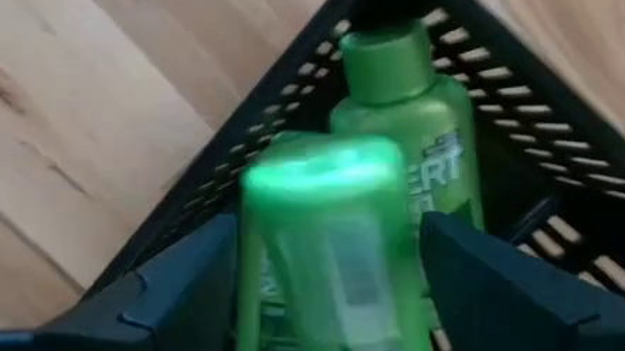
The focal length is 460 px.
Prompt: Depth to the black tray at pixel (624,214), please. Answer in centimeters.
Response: 12.6 cm

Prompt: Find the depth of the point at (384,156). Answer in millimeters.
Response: 105 mm

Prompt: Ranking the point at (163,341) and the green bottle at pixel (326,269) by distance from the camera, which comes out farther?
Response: the green bottle at pixel (326,269)

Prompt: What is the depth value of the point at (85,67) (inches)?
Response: 6.2 in

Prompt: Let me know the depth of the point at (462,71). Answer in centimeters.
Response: 12.0 cm

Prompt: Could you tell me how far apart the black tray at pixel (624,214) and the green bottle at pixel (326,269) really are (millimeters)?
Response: 82 mm

